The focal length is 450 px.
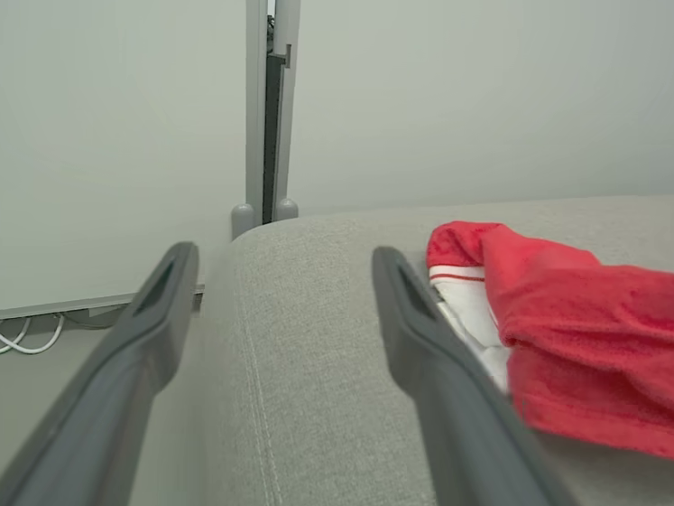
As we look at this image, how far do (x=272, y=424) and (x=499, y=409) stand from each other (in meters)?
0.23

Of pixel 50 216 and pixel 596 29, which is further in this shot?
pixel 596 29

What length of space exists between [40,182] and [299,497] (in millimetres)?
589

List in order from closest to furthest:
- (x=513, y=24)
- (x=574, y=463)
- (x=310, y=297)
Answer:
(x=574, y=463) < (x=310, y=297) < (x=513, y=24)

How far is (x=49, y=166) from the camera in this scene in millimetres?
584

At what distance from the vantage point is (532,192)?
944mm

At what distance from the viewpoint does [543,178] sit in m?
0.93

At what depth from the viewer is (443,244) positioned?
37.6 centimetres

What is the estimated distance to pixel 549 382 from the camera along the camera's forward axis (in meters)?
0.23

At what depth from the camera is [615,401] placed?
0.731 feet

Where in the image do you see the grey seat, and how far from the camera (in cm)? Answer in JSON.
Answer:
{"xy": [328, 383], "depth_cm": 28.8}

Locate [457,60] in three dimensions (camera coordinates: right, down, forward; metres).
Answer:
(0.194, -0.312, 0.719)

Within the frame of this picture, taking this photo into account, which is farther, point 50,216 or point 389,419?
point 50,216

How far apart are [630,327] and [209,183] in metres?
0.60

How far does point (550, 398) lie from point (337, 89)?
0.56m

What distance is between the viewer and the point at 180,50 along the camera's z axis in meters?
0.57

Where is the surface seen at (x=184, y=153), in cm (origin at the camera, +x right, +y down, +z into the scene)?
(-23.4, -15.3, 64.8)

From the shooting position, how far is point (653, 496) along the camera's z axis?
23.5cm
